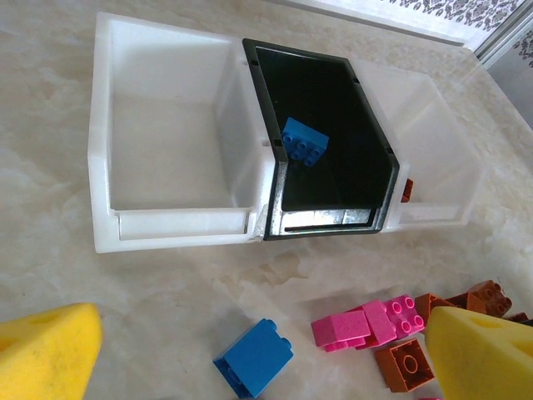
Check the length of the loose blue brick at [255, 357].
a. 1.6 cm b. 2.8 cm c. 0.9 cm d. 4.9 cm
d
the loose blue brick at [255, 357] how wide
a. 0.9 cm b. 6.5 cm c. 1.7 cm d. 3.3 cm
d
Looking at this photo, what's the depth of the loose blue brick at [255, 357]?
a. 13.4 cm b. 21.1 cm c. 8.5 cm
b
